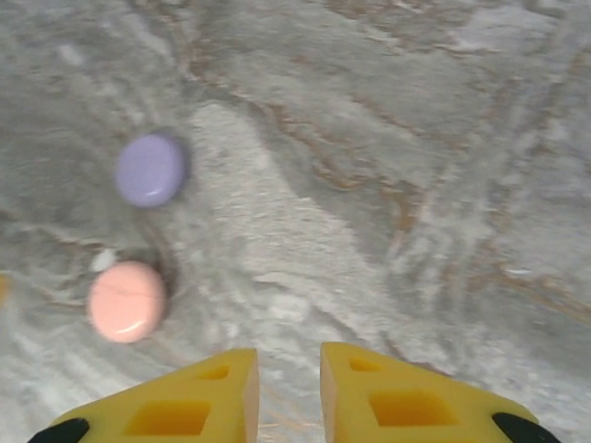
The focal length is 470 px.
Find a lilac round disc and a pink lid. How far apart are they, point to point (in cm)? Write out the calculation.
Lilac round disc: at (153, 162), depth ~ 30.1 cm
Pink lid: at (127, 300), depth ~ 27.9 cm
Difference in the image plane ~ 8.4 cm
Depth difference = 30.1 - 27.9 = 2.2 cm
Straight-line distance = sqrt(difference in the image plane**2 + depth difference**2) = sqrt(8.4**2 + 2.2**2) = 8.7 cm
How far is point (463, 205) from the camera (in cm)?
25.7
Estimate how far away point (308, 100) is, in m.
0.30
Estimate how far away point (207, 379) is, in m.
0.08
